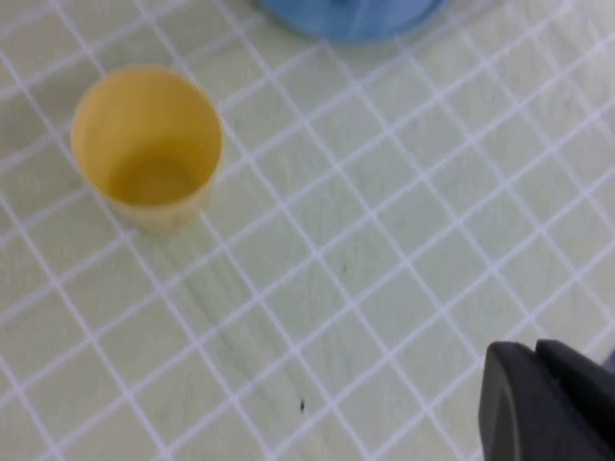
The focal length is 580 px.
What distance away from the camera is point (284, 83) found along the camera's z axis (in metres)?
0.417

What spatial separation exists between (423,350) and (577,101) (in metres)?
0.231

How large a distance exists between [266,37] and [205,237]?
156 mm

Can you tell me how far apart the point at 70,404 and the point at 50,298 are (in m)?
0.066

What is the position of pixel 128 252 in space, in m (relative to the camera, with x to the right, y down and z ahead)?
(-0.112, 0.008, 0.372)

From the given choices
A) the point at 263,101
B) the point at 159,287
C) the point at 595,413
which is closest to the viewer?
the point at 595,413

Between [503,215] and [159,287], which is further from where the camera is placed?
[503,215]

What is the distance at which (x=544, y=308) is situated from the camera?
40.3 centimetres

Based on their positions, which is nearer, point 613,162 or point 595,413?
point 595,413

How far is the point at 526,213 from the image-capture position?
0.420 m

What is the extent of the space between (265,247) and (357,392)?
0.365 feet

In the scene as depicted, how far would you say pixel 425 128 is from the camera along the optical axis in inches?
16.71

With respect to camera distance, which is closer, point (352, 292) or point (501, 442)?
point (501, 442)

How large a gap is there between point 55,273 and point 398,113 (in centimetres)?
25.8

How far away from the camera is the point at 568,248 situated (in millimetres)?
418

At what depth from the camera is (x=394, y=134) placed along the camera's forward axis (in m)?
0.420

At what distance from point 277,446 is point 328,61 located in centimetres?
26.8

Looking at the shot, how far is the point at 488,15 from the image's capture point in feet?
1.495

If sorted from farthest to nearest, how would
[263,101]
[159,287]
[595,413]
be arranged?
[263,101] → [159,287] → [595,413]

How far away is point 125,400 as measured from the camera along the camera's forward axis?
0.350m

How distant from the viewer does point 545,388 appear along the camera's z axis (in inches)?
3.55

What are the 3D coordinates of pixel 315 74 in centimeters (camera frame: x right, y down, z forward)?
(0.8, -12.0, 42.2)

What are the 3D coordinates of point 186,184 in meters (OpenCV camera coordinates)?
(-0.078, -0.036, 0.387)
